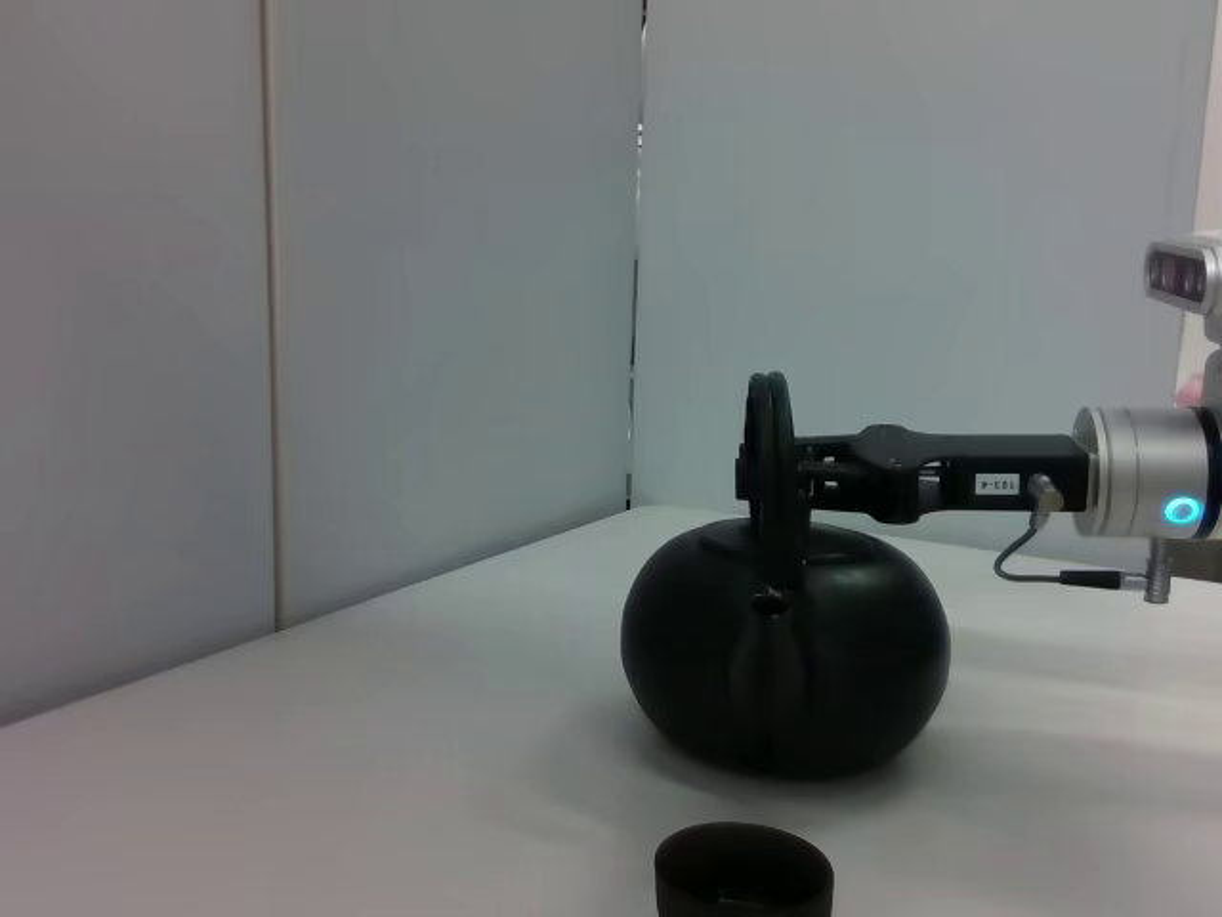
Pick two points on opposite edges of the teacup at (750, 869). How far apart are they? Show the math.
Actual size ~ 5.0 cm
Opposite edges: (655, 869), (831, 869)
Apparent size = 831 - 655 = 176 px
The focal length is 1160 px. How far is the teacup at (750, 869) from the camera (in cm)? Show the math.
Depth = focal length * actual size / apparent size = 1160 * 5.0 / 176 = 33.0 cm
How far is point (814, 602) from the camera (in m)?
0.432
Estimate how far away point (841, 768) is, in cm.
44.7
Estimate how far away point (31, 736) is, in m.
0.487
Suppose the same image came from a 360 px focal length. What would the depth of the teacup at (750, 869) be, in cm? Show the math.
Depth = focal length * actual size / apparent size = 360 * 5.0 / 176 = 10.2 cm
